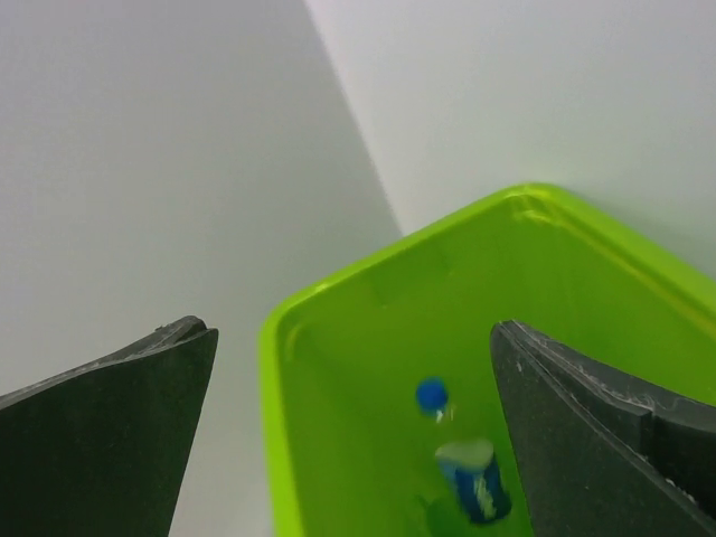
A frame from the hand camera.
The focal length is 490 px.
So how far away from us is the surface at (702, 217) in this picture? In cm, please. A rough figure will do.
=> 34 cm.
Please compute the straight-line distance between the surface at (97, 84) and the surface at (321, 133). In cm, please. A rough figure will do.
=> 23 cm.
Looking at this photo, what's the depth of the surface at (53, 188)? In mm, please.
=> 423 mm.
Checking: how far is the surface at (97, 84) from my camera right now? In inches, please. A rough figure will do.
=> 17 in.
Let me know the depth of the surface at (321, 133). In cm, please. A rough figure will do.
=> 56 cm.
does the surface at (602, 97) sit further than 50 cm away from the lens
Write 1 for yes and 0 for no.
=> 0
